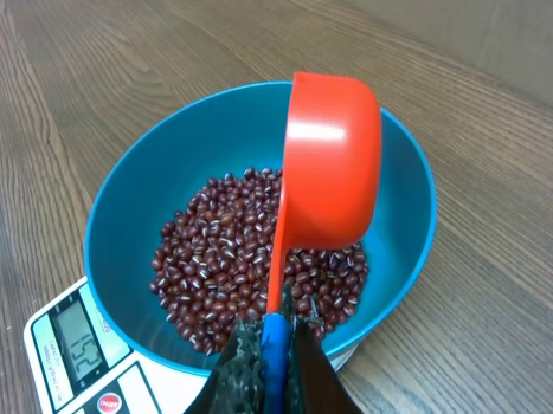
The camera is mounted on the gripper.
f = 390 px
Tell me which way, left or right, the TCP should go for the white scale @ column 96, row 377. -> left
Which way, and how far, should the hand shift sideways to be centered on the bright-blue bowl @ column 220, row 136? -> 0.043 m to the left
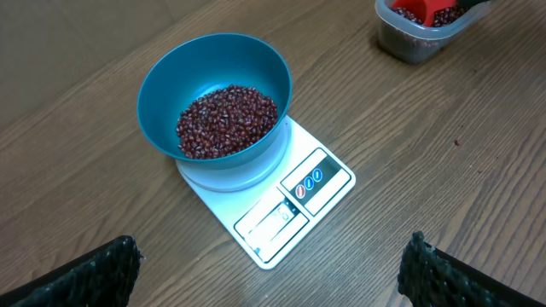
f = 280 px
Tell me which way, left or right, the TCP should go for the blue bowl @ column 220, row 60. -> left
Which way, and how far, should the hand shift sideways to be centered on the white scale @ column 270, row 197? -> 0.004 m to the left
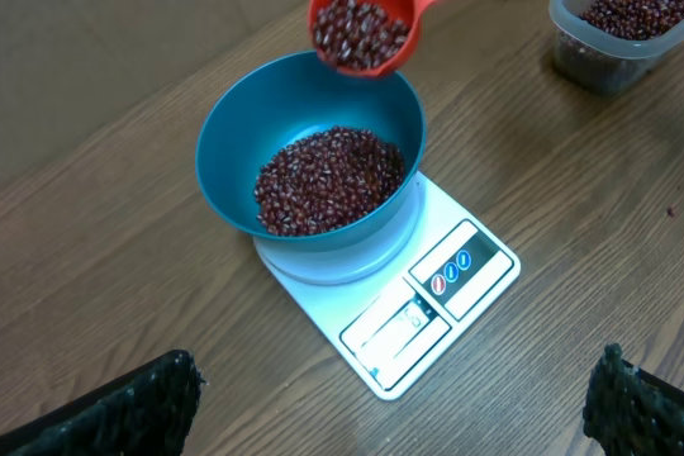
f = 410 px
Tell me which way, left or right, the TCP should go for the blue bowl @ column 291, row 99. -> left
Which way, and how far, should the hand shift sideways to be centered on the scale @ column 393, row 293? -> 0.004 m to the left
